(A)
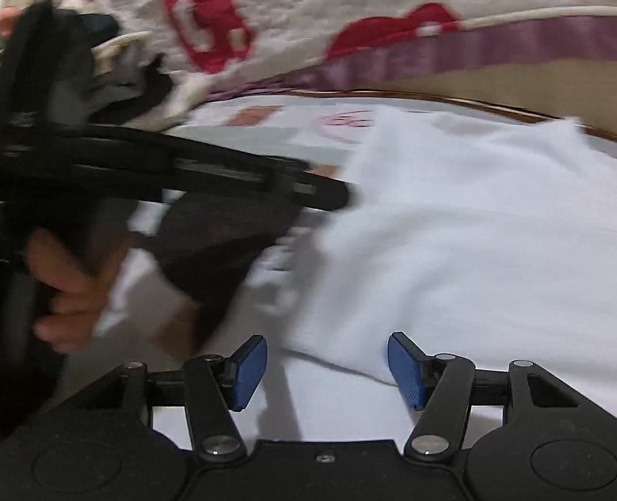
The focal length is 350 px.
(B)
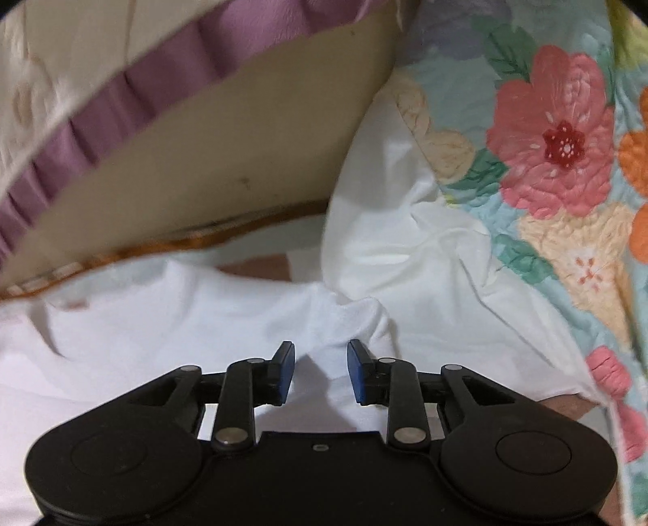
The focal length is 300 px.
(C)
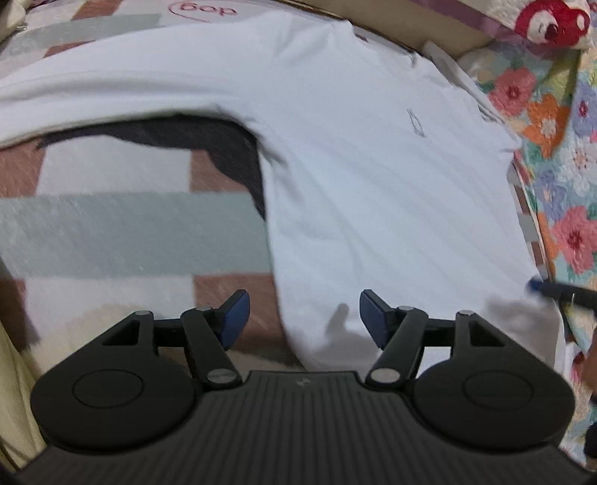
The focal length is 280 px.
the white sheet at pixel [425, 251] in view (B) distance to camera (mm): 213
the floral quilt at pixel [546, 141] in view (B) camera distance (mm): 173
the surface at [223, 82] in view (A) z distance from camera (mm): 548
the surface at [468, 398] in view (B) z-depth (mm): 71
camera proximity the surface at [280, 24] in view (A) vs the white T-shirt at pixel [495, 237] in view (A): white T-shirt at pixel [495, 237] in view (A)
